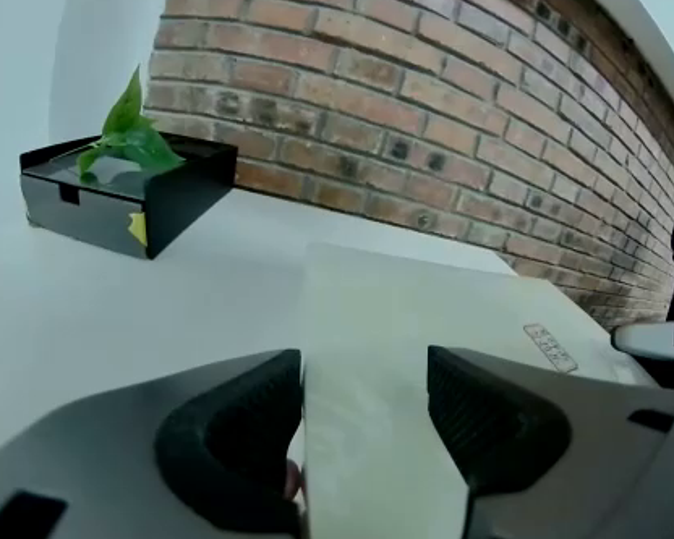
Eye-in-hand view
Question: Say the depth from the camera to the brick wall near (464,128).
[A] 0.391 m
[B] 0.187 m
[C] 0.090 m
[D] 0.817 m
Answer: A

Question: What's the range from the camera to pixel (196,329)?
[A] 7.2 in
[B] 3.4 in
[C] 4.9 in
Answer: A

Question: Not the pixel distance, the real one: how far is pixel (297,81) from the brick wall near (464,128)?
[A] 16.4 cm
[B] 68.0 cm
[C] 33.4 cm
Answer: C

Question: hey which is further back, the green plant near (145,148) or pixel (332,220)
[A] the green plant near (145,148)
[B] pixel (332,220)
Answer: B

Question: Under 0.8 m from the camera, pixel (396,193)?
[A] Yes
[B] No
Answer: A

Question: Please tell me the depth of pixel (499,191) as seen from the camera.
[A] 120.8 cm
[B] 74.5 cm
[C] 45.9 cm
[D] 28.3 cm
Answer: C

